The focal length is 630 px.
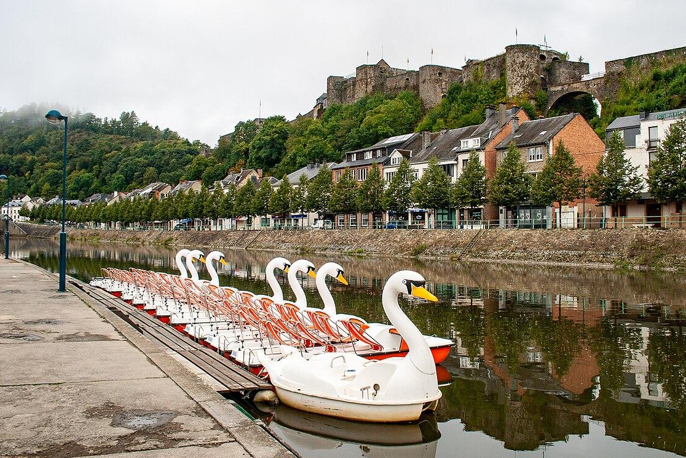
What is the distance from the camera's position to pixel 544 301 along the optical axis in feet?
85.5

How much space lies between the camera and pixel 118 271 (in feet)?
103

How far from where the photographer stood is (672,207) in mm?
50630

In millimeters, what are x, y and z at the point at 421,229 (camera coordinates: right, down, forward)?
(7716, 29, 61451)

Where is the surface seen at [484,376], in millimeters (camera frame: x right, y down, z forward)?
(3234, 3357, 14391)

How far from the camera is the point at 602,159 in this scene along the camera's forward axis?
2123 inches

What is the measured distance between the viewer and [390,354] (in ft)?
49.2

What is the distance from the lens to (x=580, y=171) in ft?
175

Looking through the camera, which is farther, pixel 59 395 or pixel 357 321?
pixel 357 321

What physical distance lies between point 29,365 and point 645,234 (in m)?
40.6

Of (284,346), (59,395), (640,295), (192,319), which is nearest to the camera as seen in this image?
(59,395)

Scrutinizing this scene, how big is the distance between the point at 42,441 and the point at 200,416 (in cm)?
193

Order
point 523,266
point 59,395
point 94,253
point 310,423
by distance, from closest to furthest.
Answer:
1. point 59,395
2. point 310,423
3. point 523,266
4. point 94,253

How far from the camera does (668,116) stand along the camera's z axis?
54.4m

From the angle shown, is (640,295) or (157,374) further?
(640,295)

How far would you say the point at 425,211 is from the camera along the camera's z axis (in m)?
73.1

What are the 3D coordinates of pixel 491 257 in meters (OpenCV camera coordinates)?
(11.87, 2.28, 50.24)

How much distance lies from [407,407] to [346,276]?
92.8 feet

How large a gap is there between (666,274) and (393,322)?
31.4 meters

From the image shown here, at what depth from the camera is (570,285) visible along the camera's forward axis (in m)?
31.7

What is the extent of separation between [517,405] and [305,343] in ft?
17.3

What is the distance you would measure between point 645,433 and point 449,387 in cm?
411

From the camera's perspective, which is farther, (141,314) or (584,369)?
(141,314)
